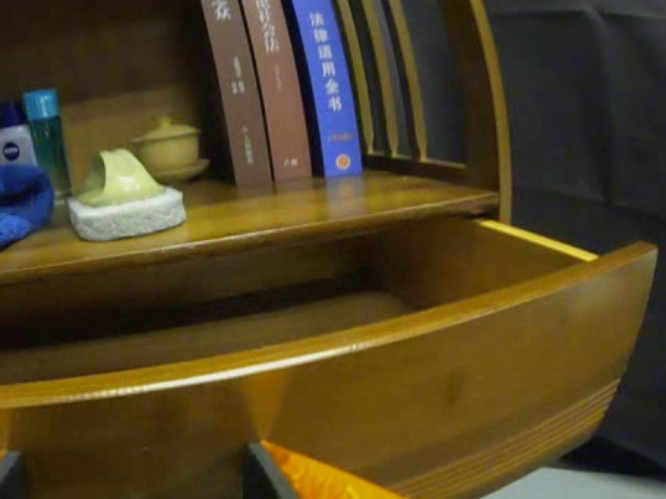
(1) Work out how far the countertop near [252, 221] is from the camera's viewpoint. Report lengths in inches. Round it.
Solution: From the viewpoint of this photo, the countertop near [252, 221] is 12 in away.
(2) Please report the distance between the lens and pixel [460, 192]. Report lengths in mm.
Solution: From where the picture was taken, pixel [460, 192] is about 341 mm away.
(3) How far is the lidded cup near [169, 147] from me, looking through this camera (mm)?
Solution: From where the picture was taken, the lidded cup near [169, 147] is about 458 mm away.
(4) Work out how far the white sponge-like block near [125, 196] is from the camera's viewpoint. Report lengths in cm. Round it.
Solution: The white sponge-like block near [125, 196] appears at a camera distance of 27 cm.
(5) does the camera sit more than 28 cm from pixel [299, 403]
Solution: Nope.
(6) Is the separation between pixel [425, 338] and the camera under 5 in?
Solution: Nope.
